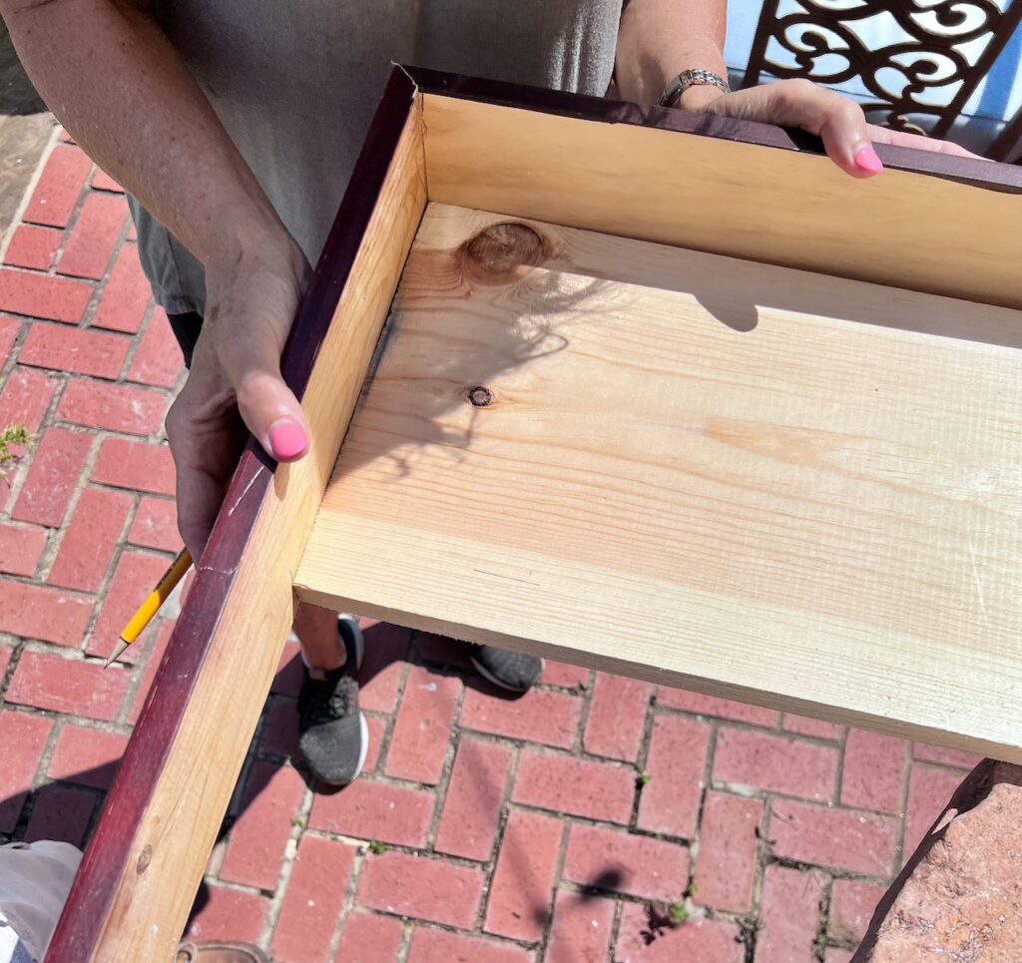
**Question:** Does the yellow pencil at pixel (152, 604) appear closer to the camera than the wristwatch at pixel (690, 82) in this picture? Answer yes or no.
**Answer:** yes

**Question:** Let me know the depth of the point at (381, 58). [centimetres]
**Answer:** approx. 76.0 cm

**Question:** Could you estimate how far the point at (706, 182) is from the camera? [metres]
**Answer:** approx. 0.708 m

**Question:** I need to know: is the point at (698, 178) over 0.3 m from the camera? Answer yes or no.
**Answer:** yes

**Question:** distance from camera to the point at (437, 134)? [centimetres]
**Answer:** approx. 71.5 cm

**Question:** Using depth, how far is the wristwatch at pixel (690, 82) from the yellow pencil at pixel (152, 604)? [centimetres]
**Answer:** approx. 41.7 cm

